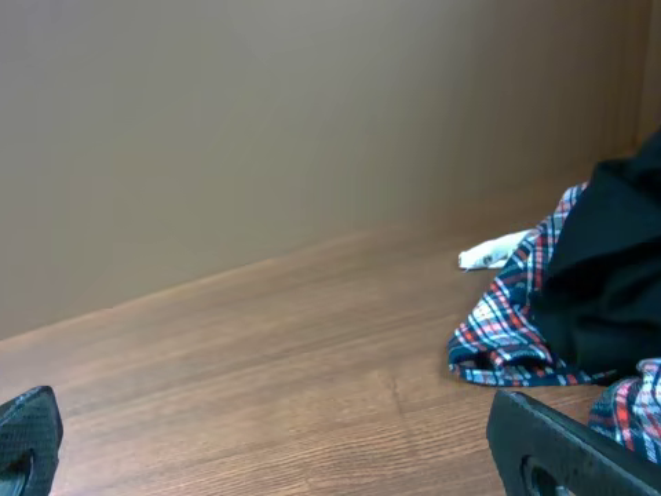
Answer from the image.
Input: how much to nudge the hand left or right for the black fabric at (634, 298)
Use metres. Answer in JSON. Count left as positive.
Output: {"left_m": -0.227}
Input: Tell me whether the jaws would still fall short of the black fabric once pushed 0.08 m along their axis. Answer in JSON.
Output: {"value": true}
